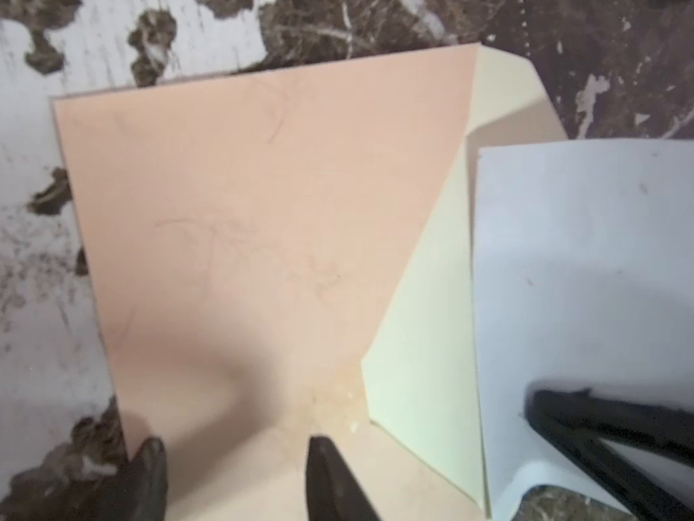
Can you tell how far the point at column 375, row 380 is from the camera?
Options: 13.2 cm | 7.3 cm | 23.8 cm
13.2 cm
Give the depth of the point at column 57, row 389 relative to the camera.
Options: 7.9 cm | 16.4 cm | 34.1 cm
7.9 cm
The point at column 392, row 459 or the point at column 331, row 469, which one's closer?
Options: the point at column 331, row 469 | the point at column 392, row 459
the point at column 331, row 469
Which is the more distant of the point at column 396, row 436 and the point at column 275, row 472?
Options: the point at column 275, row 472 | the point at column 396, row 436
the point at column 396, row 436
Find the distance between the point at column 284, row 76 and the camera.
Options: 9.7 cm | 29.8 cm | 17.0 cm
9.7 cm
